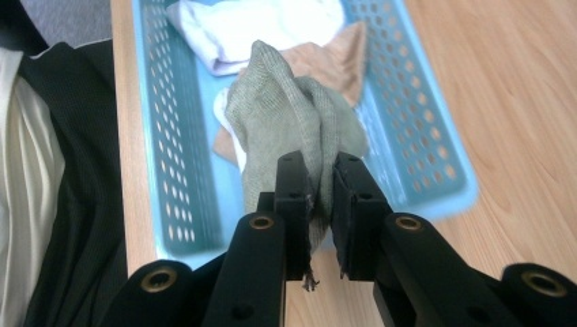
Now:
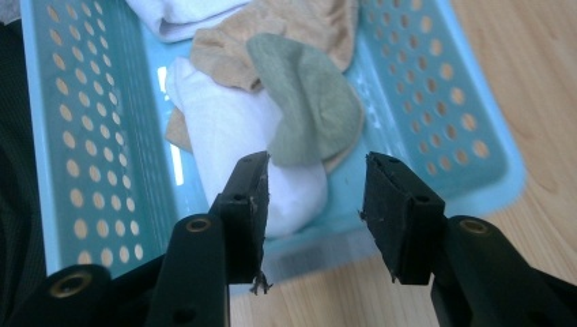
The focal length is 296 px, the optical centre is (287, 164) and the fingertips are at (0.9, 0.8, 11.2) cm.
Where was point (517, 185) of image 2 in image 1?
[473, 196]
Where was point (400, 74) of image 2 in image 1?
[396, 114]
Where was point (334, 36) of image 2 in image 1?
[346, 80]
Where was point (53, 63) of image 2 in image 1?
[153, 90]
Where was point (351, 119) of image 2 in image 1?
[358, 144]
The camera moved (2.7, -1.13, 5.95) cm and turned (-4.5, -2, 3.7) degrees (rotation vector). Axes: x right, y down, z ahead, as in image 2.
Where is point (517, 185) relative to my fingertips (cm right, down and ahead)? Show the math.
Match in image 1: (473, 196)
Lens distortion: small
Without the rotation = (473, 196) rotated by (4.5, 2, -3.7) degrees = (488, 160)
Disparity in x = 488 − 517 = -29 px
Pixels from centre = 488 − 287 = 201 px
Depth = (focal length × move right − pixels from centre × move ahead) ÷ disparity = (296 × 2.7 − 201 × 5.95) ÷ (-29) = (799.2 − 1195.95) ÷ (-29) = -396.75 ÷ (-29) = 13.7 cm
Right of the camera ≈ 10.8 cm
Down from the camera ≈ 1.0 cm
From the fingertips = (right, down, depth) − fingertips = (10.8, 1.0, 13.7) − (0.9, 0.8, 11.2) = (9.9, 0.2, 2.5) cm
Would closing now pinch that exact spot? no
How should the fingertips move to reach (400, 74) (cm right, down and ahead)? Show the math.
Match in image 1: (396, 114)
Lens distortion: small
Without the rotation = (396, 114) rotated by (4.5, 2, -3.7) degrees = (406, 81)
Disparity in y = 81 − 74 = 7 px, too small to triangulate
Depth by eye ≈ 20.0 cm
Right of the camera = (x − centre x) × depth ÷ focal length = (400 − 287) × 20.0 ÷ 296 = 7.6 cm
Down from the camera = (y − centre y) × depth ÷ focal length = (74 − 164) × 20.0 ÷ 296 = -6.1 cm
From the fingertips = (right, down, depth) − fingertips = (7.6, -6.1, 20.0) − (0.9, 0.8, 11.2) = (6.7, -6.9, 8.8) cm
Would closing now pinch that exact spot? no
